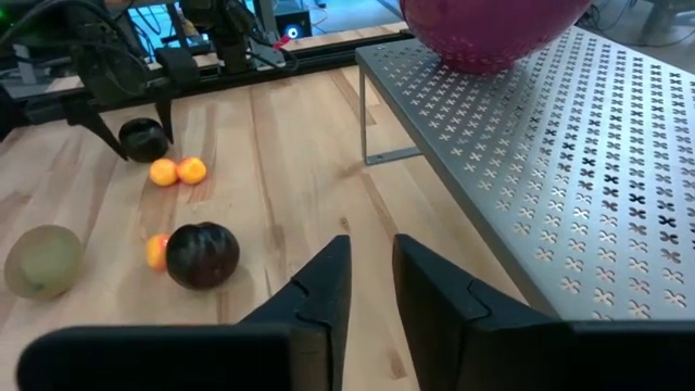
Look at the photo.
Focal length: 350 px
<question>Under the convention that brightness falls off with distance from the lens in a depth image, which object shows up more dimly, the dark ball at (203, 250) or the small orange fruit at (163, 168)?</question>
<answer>the small orange fruit</answer>
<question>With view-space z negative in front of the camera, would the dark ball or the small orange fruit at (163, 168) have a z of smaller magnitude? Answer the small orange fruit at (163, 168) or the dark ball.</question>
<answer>the dark ball</answer>
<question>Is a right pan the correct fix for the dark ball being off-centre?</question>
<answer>no</answer>
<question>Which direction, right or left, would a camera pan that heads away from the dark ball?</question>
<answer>right</answer>
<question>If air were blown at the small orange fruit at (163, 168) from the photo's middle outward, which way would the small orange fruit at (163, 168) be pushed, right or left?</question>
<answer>left</answer>
